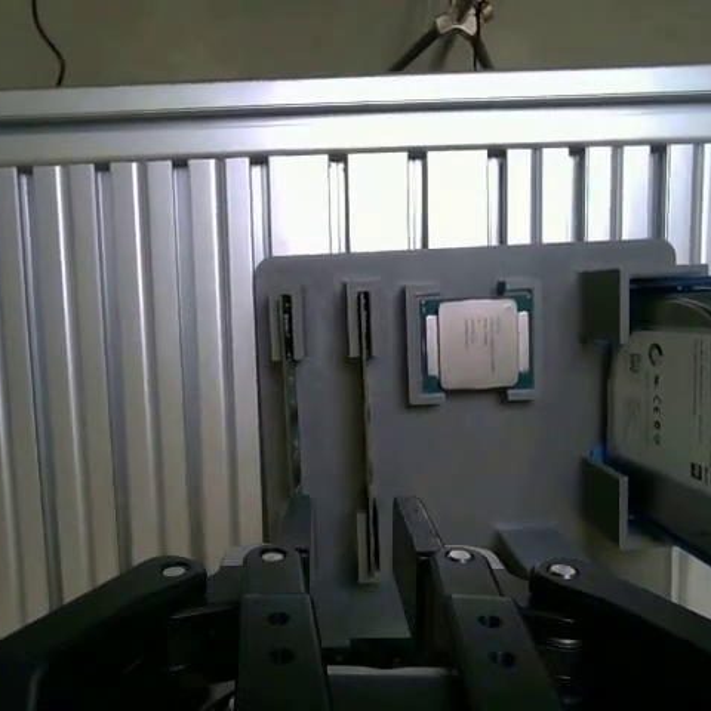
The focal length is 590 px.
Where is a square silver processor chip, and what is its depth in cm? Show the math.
Pixel: (479, 329)
Endpoints: (481, 299), (484, 388)
Size in the image = sqrt((484 - 481)^2 + (388 - 299)^2) = 89 px
Physical size ≈ 4.2 cm
Depth = focal length * physical size / size in the image = 590 * 4.2 / 89 = 27.8 cm
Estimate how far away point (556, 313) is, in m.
0.288
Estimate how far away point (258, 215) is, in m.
0.298
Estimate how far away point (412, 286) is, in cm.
28.0
